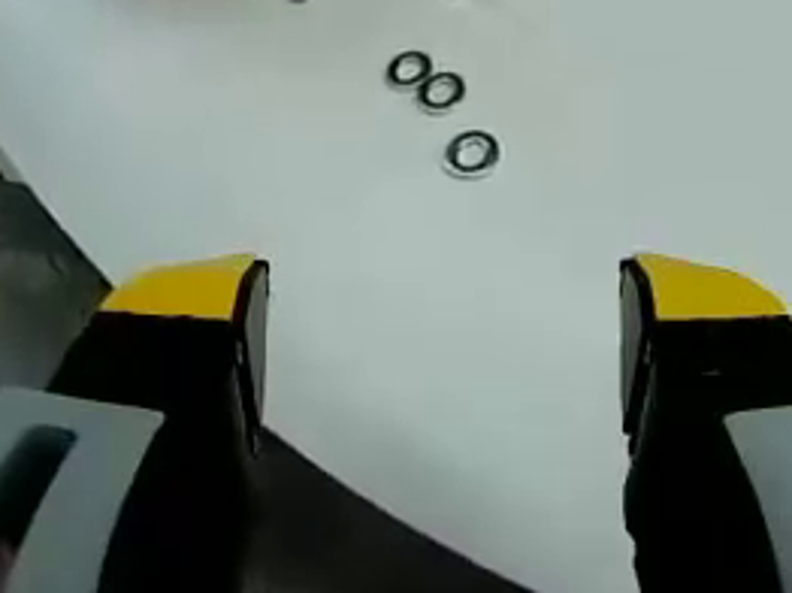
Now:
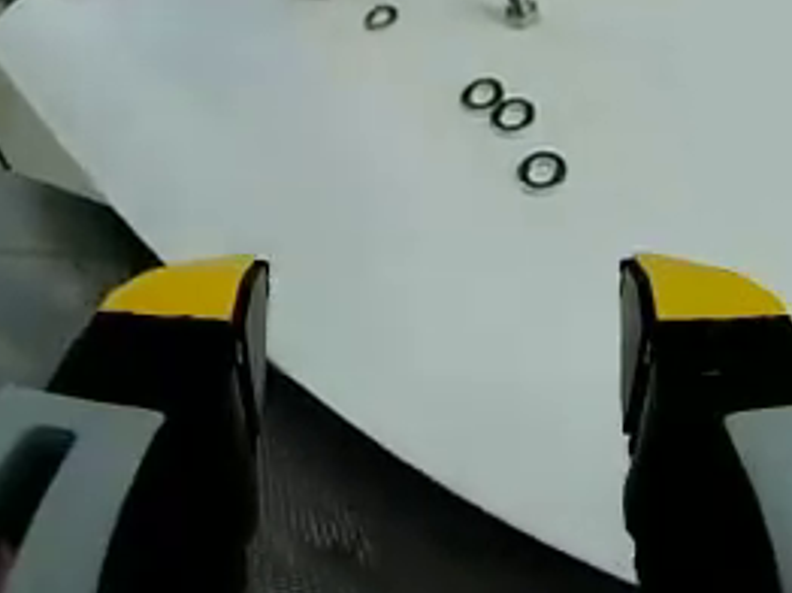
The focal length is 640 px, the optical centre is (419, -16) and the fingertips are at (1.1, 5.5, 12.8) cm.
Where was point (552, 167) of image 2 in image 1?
[483, 148]
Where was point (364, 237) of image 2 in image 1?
[284, 227]
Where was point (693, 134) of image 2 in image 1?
[640, 111]
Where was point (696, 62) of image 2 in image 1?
[643, 32]
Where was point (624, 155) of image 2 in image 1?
[563, 135]
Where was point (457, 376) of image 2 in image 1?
[381, 381]
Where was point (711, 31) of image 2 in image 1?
out of view
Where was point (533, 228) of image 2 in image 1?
[464, 216]
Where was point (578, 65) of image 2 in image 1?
[515, 40]
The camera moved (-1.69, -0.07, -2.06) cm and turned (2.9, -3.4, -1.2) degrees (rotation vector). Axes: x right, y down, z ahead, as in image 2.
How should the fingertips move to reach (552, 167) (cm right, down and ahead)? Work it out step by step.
In image 1: (483, 148)
Lens distortion: too large to triangulate
Depth by eye ≈ 23.8 cm
Right of the camera ≈ 5.2 cm
Down from the camera ≈ 7.1 cm
Offset = (right, down, depth) − fingertips = (5.2, 7.1, 23.8) − (1.1, 5.5, 12.8) = (4.1, 1.6, 11.0) cm
Between the fingers? no
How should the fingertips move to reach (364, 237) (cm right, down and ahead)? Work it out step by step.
In image 1: (284, 227)
Lens distortion: too large to triangulate
Depth by eye ≈ 23.9 cm
Right of the camera ≈ -2.2 cm
Down from the camera ≈ 10.0 cm
Offset = (right, down, depth) − fingertips = (-2.2, 10.0, 23.9) − (1.1, 5.5, 12.8) = (-3.3, 4.5, 11.1) cm
Between the fingers? no
